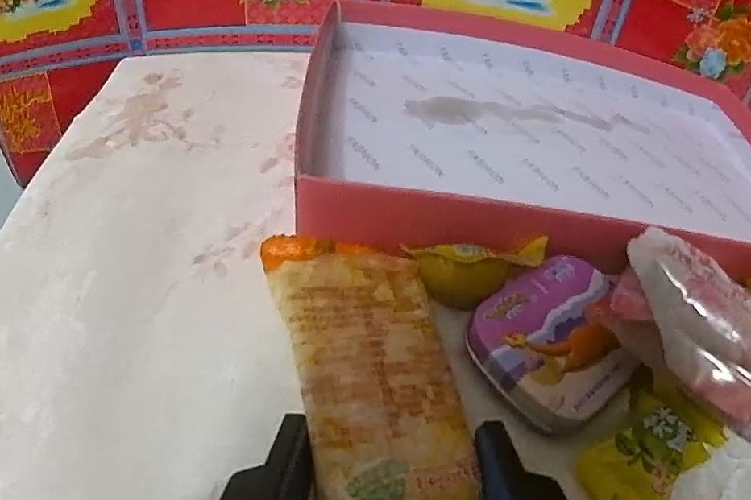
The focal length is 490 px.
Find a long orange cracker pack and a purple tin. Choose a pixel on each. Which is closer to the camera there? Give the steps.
Long orange cracker pack: pixel (371, 391), depth ≈ 11.5 cm
Purple tin: pixel (544, 347), depth ≈ 13.5 cm
Compare the depths: 11.5 < 13.5
Closer: long orange cracker pack
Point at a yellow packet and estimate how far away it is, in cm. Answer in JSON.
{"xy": [649, 456], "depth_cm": 11.7}
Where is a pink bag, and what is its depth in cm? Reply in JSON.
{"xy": [725, 343], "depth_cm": 9.5}
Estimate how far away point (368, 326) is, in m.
0.13
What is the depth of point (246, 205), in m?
0.18
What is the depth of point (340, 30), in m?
0.26
